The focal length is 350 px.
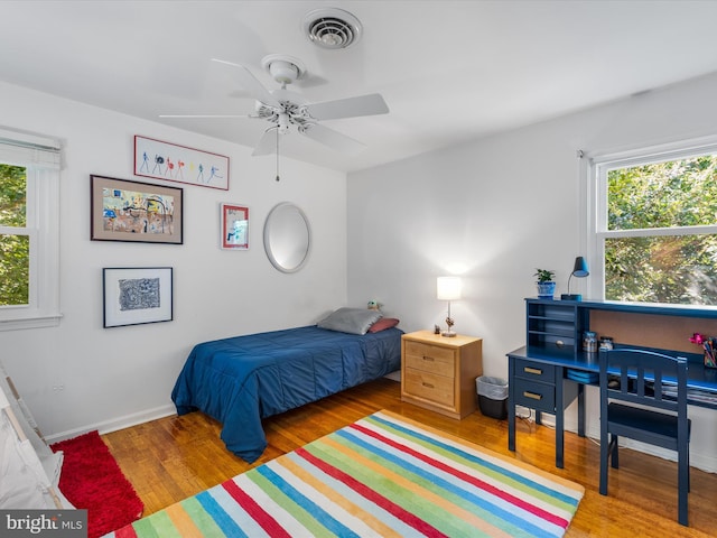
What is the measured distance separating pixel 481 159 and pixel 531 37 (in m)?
1.53

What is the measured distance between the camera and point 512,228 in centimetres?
315

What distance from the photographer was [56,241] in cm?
255

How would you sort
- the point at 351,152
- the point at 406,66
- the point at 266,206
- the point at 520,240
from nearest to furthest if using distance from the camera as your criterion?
1. the point at 406,66
2. the point at 351,152
3. the point at 520,240
4. the point at 266,206

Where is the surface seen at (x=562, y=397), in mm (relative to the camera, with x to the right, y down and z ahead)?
(1356, 851, 2340)

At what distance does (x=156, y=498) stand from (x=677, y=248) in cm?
371

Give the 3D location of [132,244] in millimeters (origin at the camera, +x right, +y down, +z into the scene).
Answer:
(-1864, -199, 2914)

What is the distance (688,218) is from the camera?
2445 mm

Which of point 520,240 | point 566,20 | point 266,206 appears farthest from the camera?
point 266,206

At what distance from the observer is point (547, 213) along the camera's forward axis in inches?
116

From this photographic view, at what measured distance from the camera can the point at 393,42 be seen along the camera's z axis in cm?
189

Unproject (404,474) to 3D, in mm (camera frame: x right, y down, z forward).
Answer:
(293, 1295, 2223)

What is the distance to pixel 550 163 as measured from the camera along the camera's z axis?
9.59 ft

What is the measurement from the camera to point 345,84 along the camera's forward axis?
232cm

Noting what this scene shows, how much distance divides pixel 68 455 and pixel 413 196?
11.9ft

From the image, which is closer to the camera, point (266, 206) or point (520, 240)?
point (520, 240)

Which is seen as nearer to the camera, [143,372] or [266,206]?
[143,372]

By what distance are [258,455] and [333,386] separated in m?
0.87

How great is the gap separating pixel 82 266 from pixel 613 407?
150 inches

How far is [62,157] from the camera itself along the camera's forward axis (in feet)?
8.46

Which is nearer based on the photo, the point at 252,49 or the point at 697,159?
the point at 252,49

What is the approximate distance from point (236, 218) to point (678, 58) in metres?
3.51

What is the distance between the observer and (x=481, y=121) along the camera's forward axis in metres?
2.96
